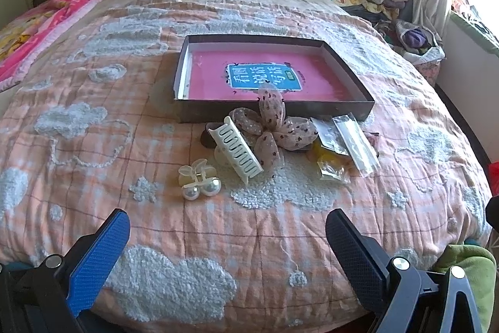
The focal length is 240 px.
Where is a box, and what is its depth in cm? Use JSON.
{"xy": [218, 71], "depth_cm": 41.7}
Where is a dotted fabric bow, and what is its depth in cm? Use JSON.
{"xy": [268, 131], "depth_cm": 28.9}
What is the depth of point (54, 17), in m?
0.665
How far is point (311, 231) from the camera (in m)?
0.234
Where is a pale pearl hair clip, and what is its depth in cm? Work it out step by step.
Position in the image: (205, 182)
Endpoints: (179, 184), (216, 174)
Size in pixels = sqrt((216 - 179)^2 + (184 - 174)^2) = 38 px
Actual size: about 4.3 cm
Distance from the camera = focal length * actual size / size in pixels = 240 * 4.3 / 38 = 27.2 cm
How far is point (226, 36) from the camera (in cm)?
45.7
